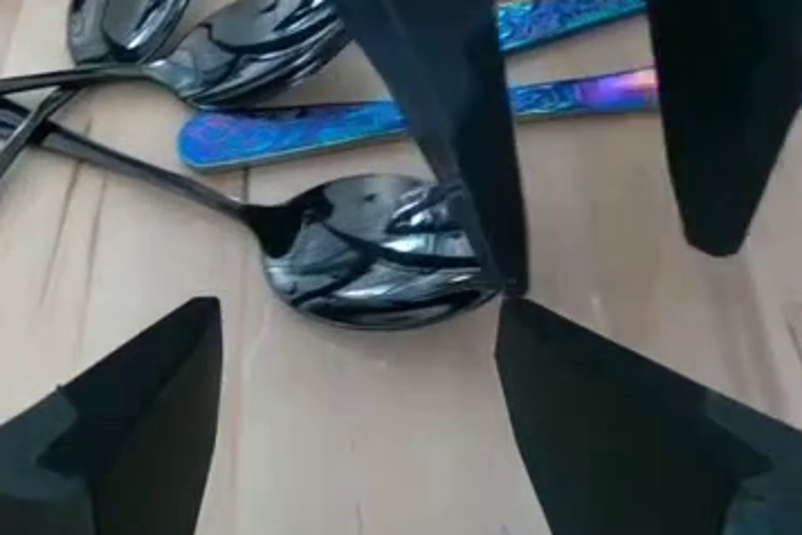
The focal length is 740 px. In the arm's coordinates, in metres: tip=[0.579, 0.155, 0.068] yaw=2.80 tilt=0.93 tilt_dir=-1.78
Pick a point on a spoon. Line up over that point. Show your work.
Spoon: pixel (259, 48)
Spot straight below the gripper: (398, 446)
Offset right in the picture ≈ -0.031 m
Offset up in the picture ≈ 0.112 m
Picture right, in the arm's axes = (cos(yaw), sin(yaw)) = (cos(2.80), sin(2.80)) = (-0.942, 0.335)
Picture up, in the arm's axes = (-sin(yaw), cos(yaw)) = (-0.335, -0.942)
Move = offset right * picture right + offset up * picture up = -0.031 * (-0.942, 0.335) + 0.112 * (-0.335, -0.942) = (-0.008, -0.116) m
Target = tip + move = (0.579, 0.155) + (-0.008, -0.116) = (0.571, 0.039) m
Length of the move = sqrt((-0.008)^2 + (-0.116)^2) = 0.116 m
Lined up already (within 0.02 m)? 0.116 >= 0.02, so no
